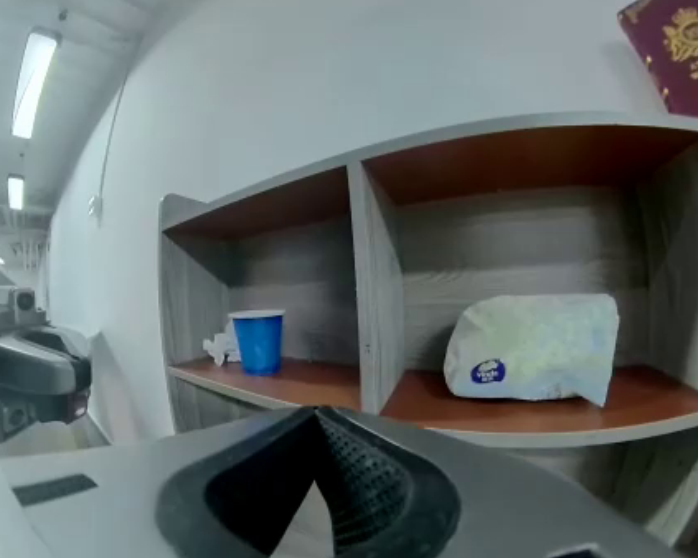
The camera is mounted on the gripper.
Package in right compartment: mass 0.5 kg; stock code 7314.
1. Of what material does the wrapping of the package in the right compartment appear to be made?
Thin, flexible plastic
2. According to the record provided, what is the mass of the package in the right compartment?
0.5 kg
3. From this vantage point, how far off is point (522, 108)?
0.256 m
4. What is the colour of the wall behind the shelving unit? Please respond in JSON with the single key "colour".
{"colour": "white"}
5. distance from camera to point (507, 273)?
0.268 m
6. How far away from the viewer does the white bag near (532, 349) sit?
0.164 m
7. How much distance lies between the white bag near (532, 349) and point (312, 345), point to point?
0.284 m
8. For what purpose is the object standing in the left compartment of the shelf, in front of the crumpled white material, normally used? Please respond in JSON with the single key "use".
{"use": "holding beverages for drinking"}
